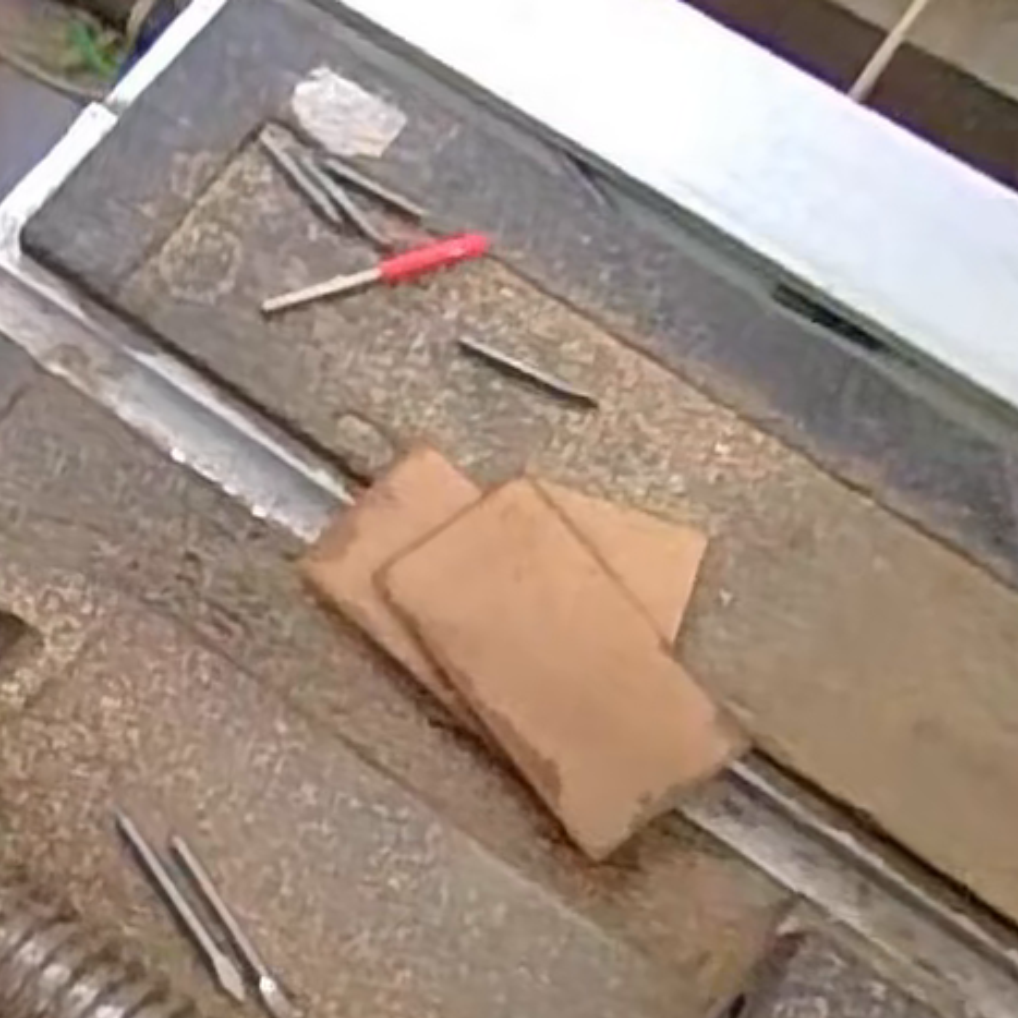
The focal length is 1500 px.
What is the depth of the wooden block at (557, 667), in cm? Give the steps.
Opposite edges: (454, 517), (673, 805)
Real span parallel to the image plane ≈ 6.9 cm
Span in the image = √((673 − 454)² + (805 − 517)²) = 362 px
Depth = focal length × real span / span in the image = 1500 × 6.9 / 362 = 28.6 cm
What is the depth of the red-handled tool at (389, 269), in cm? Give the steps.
Opposite edges: (262, 312), (488, 238)
Real span parallel to the image plane ≈ 5.0 cm
Span in the image = √((488 − 262)² + (312 − 238)²) = 238 px
Depth = focal length × real span / span in the image = 1500 × 5.0 / 238 = 31.5 cm
